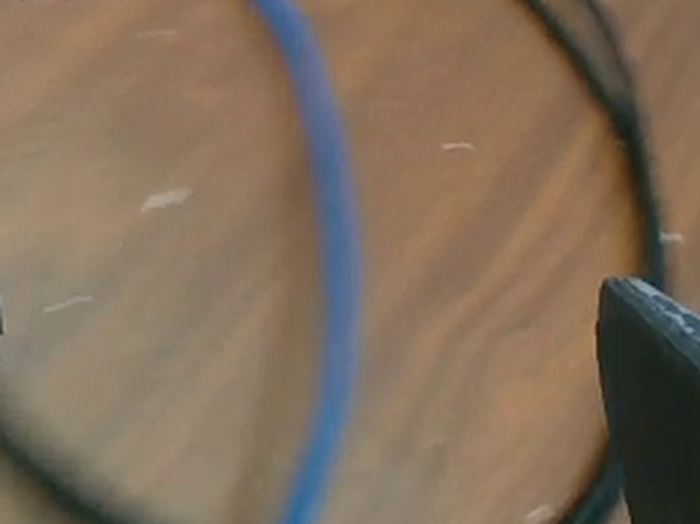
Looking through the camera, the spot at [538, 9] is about 407 millimeters away.
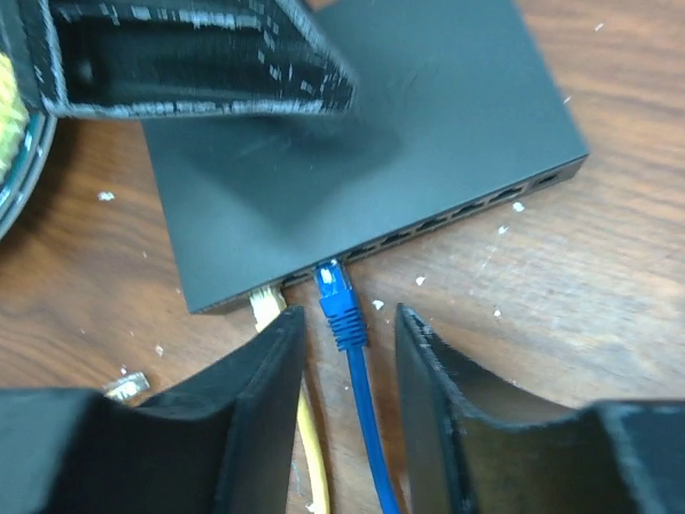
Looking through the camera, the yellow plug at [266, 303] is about 181 millimeters away.
